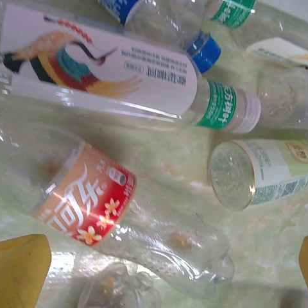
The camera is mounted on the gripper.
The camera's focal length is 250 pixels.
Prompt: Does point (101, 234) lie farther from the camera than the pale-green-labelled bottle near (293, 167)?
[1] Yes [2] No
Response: [2] No

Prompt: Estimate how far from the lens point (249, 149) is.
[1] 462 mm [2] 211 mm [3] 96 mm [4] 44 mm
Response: [2] 211 mm

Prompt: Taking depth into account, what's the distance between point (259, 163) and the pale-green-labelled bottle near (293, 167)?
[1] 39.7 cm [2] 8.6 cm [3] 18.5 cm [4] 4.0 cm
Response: [4] 4.0 cm

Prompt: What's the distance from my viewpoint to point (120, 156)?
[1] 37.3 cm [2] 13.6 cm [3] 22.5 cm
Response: [3] 22.5 cm

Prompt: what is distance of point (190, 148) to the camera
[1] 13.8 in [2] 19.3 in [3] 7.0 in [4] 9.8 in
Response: [4] 9.8 in

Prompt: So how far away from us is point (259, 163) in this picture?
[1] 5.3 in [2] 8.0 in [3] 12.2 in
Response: [2] 8.0 in

